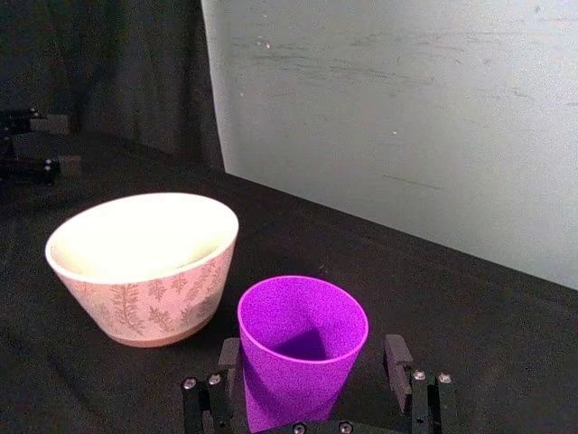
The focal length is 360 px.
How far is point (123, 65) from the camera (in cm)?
83.6
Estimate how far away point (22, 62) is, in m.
0.731
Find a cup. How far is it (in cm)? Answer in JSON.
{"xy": [302, 330], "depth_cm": 16.7}
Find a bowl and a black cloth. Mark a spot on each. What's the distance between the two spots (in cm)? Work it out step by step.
Bowl: pixel (145, 262), depth ~ 32.7 cm
Black cloth: pixel (478, 361), depth ~ 28.0 cm
Difference in the image plane ~ 29.1 cm
Depth difference = 32.7 - 28.0 = 4.7 cm
Straight-line distance = sqrt(difference in the image plane**2 + depth difference**2) = sqrt(29.1**2 + 4.7**2) = 29.5 cm
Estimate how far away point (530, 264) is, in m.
0.642
